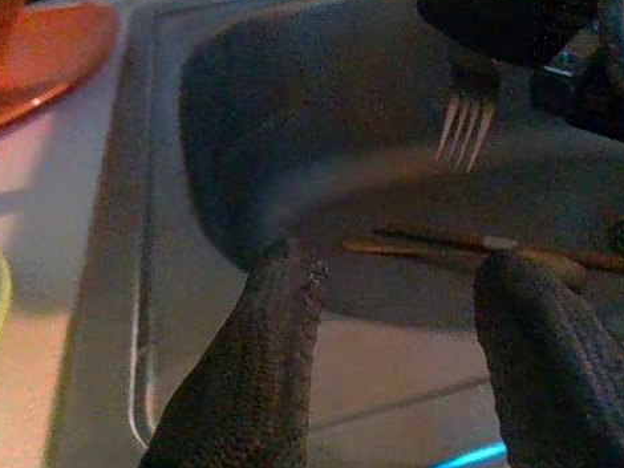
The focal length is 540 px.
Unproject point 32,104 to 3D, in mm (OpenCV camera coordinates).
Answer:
(-146, -68, 288)

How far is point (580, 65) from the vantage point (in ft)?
0.48

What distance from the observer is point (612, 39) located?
0.357 ft

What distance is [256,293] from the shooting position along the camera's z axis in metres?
0.08

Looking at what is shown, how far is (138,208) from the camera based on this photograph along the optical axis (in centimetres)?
21.4

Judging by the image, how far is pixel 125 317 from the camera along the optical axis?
16.5cm

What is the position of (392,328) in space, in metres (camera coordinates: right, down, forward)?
(0.021, 0.026, 0.142)

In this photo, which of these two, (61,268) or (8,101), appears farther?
(8,101)

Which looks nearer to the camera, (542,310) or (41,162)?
(542,310)

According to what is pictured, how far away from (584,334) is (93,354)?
0.13 m

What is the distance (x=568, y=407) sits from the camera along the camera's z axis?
6.2 cm

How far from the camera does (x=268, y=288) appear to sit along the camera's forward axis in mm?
82

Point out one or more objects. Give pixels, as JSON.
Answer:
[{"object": "metal fork", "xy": [466, 126]}]

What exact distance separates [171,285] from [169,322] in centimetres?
1.7

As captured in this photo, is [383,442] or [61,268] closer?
[383,442]

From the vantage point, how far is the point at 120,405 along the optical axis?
0.14 meters

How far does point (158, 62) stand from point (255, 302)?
0.990ft

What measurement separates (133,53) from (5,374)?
0.25m
